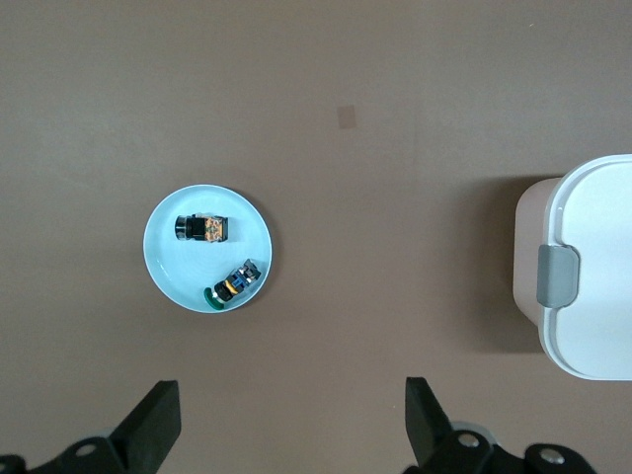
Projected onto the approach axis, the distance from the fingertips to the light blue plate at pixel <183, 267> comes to 0.399 meters.
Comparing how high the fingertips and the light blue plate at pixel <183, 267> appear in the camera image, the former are lower.
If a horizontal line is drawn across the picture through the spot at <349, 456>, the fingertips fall above it.
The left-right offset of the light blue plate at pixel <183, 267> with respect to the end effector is 0.191 meters left.
